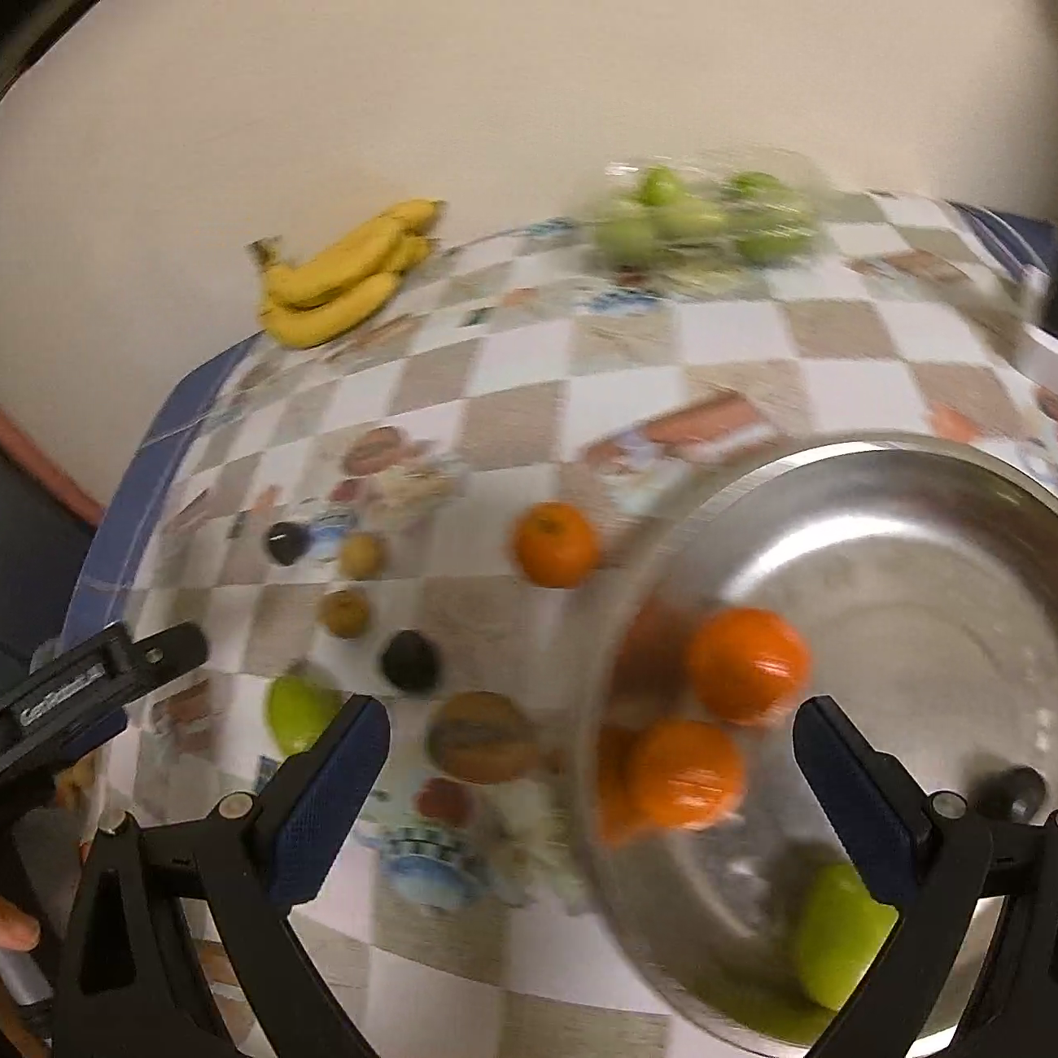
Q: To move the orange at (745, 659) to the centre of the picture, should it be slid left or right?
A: left
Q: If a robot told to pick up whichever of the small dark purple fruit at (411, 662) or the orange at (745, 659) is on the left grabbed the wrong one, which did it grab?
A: the orange
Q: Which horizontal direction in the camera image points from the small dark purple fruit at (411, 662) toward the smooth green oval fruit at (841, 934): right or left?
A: right
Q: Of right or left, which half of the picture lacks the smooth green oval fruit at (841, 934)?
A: left
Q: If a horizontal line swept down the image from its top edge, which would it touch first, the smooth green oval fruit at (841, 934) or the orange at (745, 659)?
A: the orange
